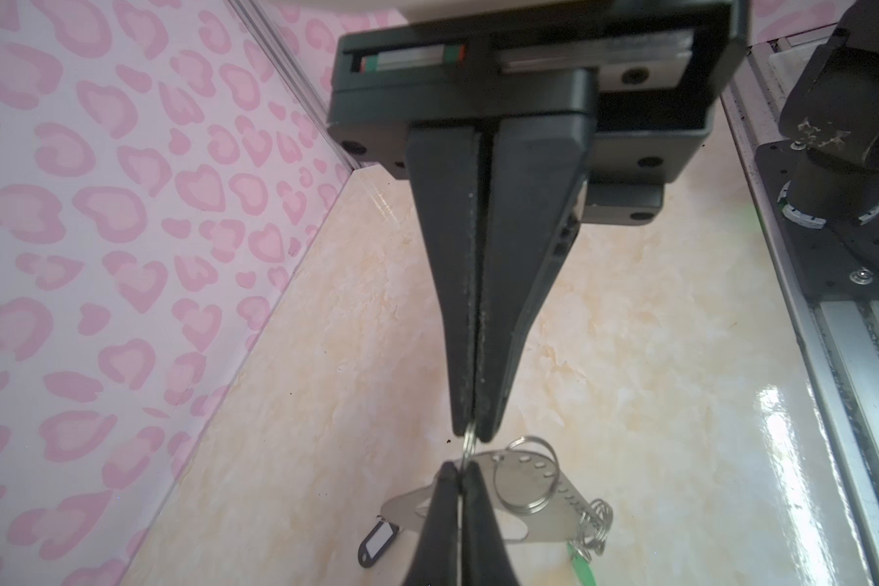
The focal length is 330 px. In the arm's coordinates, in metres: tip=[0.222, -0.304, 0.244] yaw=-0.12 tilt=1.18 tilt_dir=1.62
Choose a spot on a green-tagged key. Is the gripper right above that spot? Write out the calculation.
Green-tagged key: at (583, 563)
Where the gripper would land: (567, 542)
Gap right in the image: about 0.009 m
Gap up in the image: about -0.012 m
Image right, in the arm's axes = (cos(yaw), sin(yaw)) = (cos(-0.12), sin(-0.12)) = (0.993, -0.120)
Image up, in the arm's axes = (-sin(yaw), cos(yaw)) = (0.120, 0.993)
Move = gap right * image right + gap up * image up = 0.009 * (0.993, -0.120) + (-0.012) * (0.120, 0.993) = (0.007, -0.013) m
Target = tip + move = (0.222, -0.304) + (0.007, -0.013) = (0.229, -0.317) m
Distance to move = sqrt(0.007^2 + (-0.013)^2) = 0.015 m
Lined up (within 0.02 m)? 0.015 < 0.02, so yes
